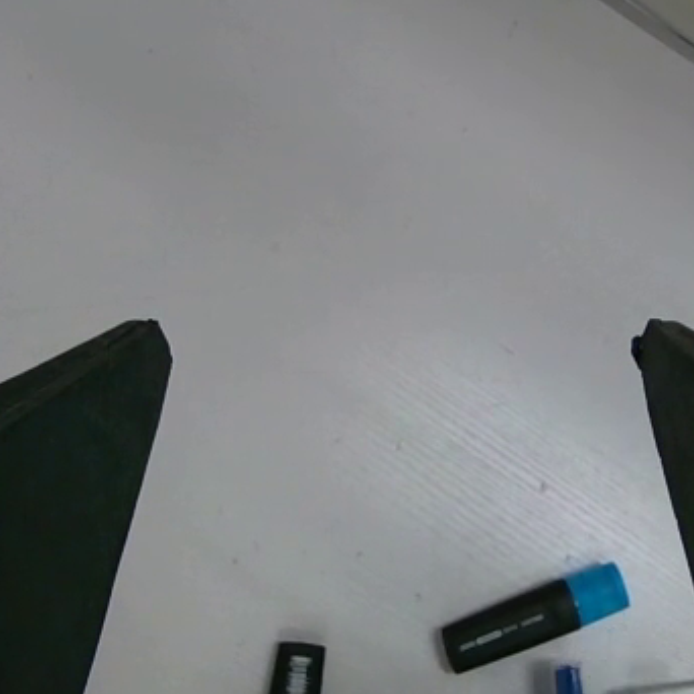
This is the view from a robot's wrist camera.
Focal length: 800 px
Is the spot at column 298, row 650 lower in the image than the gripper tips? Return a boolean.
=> true
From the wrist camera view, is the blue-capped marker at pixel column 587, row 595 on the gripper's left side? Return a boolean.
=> false
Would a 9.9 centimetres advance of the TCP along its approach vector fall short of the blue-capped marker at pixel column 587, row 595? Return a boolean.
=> false
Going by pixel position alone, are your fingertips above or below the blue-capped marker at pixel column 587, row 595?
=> above
